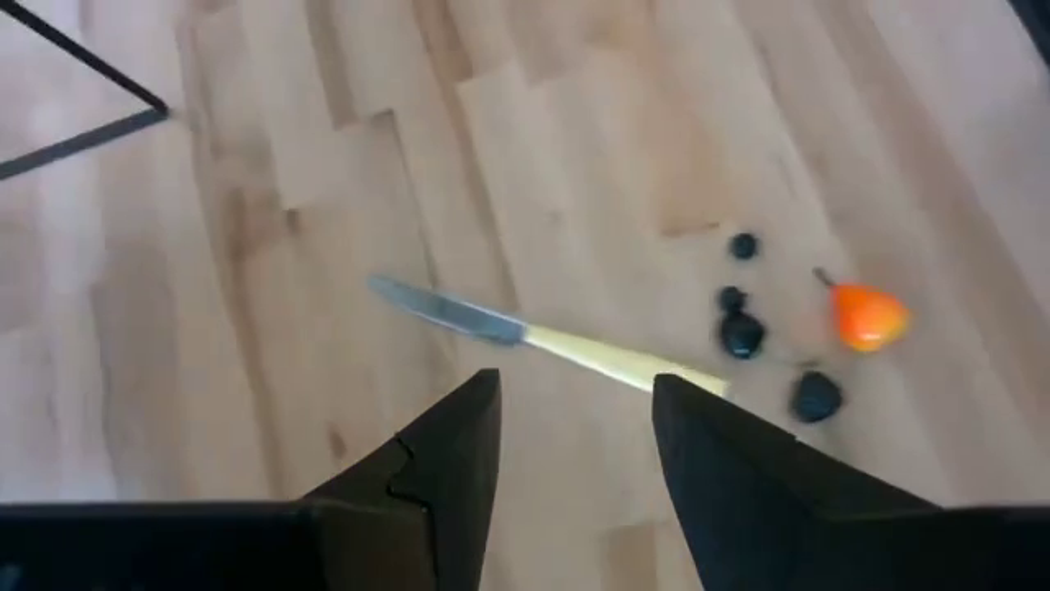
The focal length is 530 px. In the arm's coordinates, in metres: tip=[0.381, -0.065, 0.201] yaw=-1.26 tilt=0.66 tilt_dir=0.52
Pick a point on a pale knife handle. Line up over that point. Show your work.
Pale knife handle: pixel (632, 368)
Going straight down, the gripper lands at: (605, 435)
Offset right in the picture ≈ 0.016 m
Offset up in the picture ≈ 0.034 m
Picture right, in the arm's axes = (cos(yaw), sin(yaw)) = (cos(-1.26), sin(-1.26)) = (0.306, -0.952)
Picture up, in the arm's axes = (-sin(yaw), cos(yaw)) = (0.952, 0.306)
Move = offset right × picture right + offset up × picture up = 0.016 × (0.306, -0.952) + 0.034 × (0.952, 0.306) = (0.037, -0.005) m
Target = tip + move = (0.381, -0.065) + (0.037, -0.005) = (0.418, -0.070) m
Distance to move = √(0.037² + (-0.005)²) = 0.037 m
Lined up to begin with (within 0.02 m)? 0.037 ≥ 0.02, so no
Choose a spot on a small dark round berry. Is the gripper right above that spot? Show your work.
Small dark round berry: pixel (817, 393)
Going straight down, the gripper lands at: (605, 435)
Offset right in the picture ≈ 0.104 m
Offset up in the picture ≈ 0.018 m
Picture right, in the arm's axes = (cos(yaw), sin(yaw)) = (cos(-1.26), sin(-1.26)) = (0.306, -0.952)
Picture up, in the arm's axes = (-sin(yaw), cos(yaw)) = (0.952, 0.306)
Move = offset right × picture right + offset up × picture up = 0.104 × (0.306, -0.952) + 0.018 × (0.952, 0.306) = (0.049, -0.093) m
Target = tip + move = (0.381, -0.065) + (0.049, -0.093) = (0.430, -0.158) m
Distance to move = √(0.049² + (-0.093)²) = 0.105 m
Lined up (within 0.02 m)? 0.105 ≥ 0.02, so no
